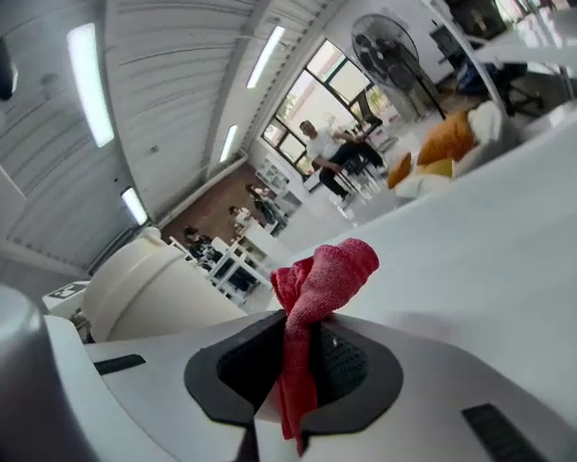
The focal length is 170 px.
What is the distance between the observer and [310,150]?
234.4cm

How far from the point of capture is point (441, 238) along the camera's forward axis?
0.426ft

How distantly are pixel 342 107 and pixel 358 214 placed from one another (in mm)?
3441

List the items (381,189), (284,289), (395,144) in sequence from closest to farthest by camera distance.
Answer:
1. (284,289)
2. (381,189)
3. (395,144)

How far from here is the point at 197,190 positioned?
4412mm

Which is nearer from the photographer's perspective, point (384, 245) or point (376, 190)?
point (384, 245)

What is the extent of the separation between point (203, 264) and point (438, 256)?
2563mm

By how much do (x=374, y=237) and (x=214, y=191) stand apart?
5.269 meters

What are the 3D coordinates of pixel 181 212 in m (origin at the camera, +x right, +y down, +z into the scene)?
(-2.977, -0.501, 4.243)

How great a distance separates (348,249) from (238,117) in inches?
180.04

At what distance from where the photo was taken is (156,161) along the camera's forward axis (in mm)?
2531

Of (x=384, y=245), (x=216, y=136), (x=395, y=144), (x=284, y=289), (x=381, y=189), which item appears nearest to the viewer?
(x=284, y=289)

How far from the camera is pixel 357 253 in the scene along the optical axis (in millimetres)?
98

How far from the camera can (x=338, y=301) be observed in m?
0.090

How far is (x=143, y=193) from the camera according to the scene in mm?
2641

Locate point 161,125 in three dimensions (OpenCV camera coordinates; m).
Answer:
(-1.998, -1.635, 2.018)

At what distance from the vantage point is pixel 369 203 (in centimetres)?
182.3

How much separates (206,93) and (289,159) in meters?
3.202

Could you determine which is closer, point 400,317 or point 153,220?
point 400,317

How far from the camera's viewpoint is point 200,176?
4.484m

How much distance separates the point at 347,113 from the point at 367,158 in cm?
269.5

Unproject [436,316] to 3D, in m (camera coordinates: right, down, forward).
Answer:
(0.111, 0.066, 0.092)

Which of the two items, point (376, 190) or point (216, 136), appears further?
point (216, 136)
